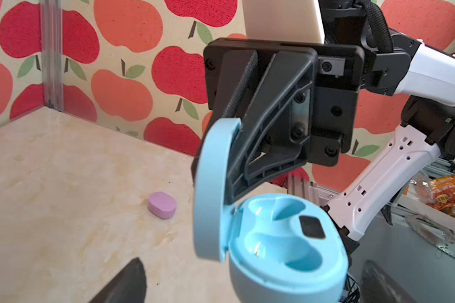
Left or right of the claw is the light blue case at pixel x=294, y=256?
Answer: right
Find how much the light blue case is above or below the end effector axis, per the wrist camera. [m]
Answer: up by 0.012 meters
